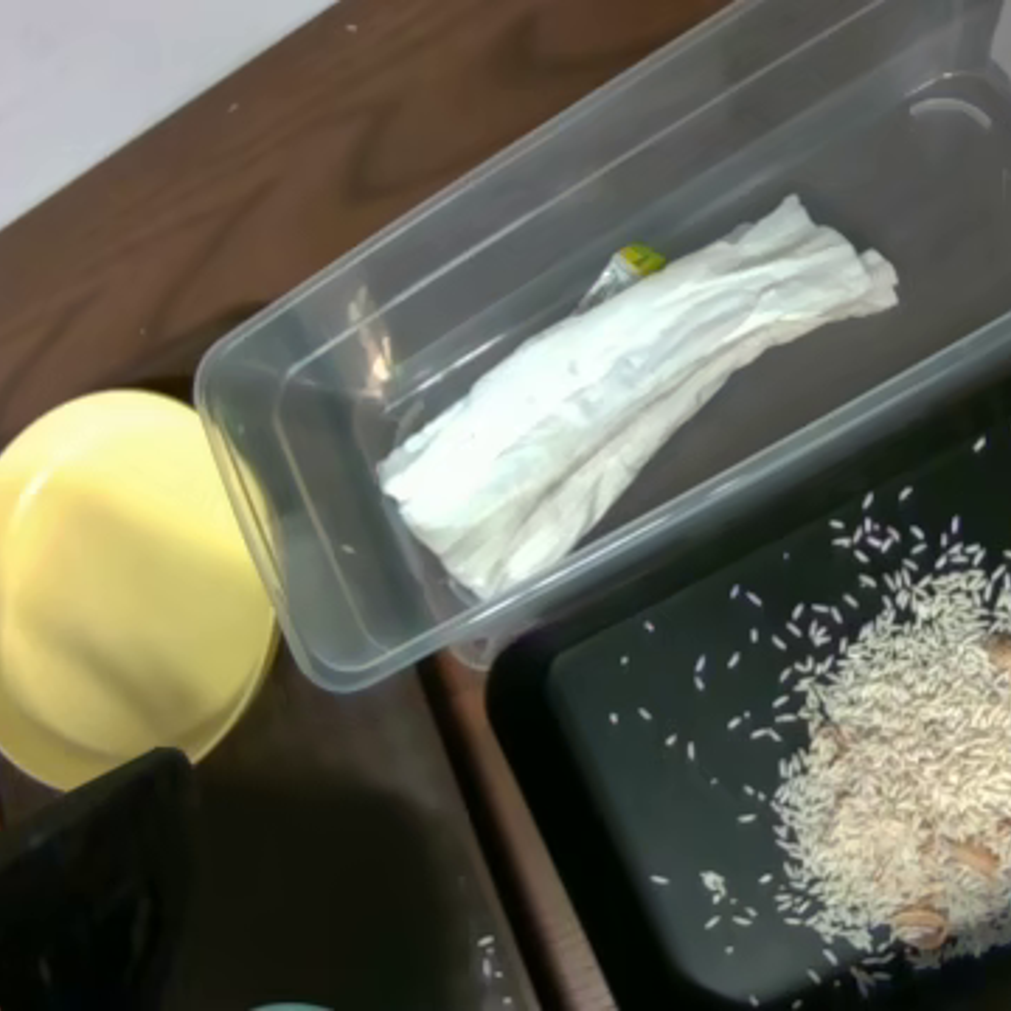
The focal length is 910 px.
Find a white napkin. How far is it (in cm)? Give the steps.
Position in the image: (526, 459)
Edges: (423, 541), (830, 231)
Apparent size = sqrt((830 - 423)^2 + (541 - 231)^2) = 512 px
True size ≈ 19.4 cm
Distance = focal length * true size / apparent size = 910 * 19.4 / 512 = 34.5 cm
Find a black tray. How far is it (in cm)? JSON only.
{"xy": [638, 804], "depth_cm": 36.5}
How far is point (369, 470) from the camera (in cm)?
37.1
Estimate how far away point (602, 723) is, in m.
0.37
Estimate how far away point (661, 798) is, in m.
0.36
